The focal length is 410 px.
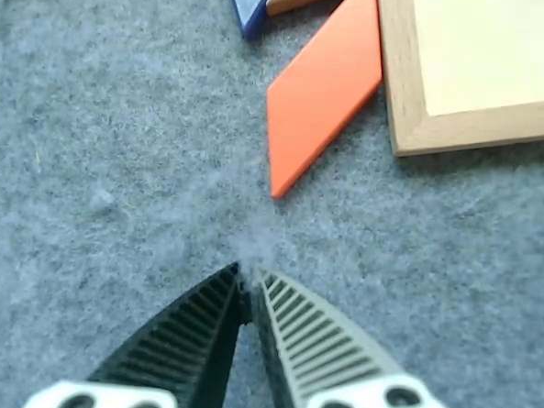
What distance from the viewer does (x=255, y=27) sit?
0.13m

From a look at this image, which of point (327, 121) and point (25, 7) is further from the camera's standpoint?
point (25, 7)

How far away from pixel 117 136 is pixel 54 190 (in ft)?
0.10

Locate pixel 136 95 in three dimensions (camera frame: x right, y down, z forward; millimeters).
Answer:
(-47, -38, 145)

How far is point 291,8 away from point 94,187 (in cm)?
9.0

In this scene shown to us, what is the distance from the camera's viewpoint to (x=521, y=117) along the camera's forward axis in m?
0.12

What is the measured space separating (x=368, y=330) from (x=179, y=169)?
0.265ft

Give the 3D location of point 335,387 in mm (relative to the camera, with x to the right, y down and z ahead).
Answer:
(12, 34, 77)

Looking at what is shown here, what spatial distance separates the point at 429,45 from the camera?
0.426 feet

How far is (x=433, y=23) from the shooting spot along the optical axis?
131mm

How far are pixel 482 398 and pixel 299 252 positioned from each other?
0.07 meters

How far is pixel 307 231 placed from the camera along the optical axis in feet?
0.44

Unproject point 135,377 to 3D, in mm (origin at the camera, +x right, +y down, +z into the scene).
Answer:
(-27, 34, 82)

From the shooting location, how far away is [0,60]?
0.500 ft

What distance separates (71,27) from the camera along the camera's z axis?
5.89 inches

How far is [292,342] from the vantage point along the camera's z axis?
91 millimetres

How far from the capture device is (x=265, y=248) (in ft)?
0.44

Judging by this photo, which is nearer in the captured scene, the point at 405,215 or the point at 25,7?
the point at 405,215

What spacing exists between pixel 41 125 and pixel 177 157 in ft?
0.17
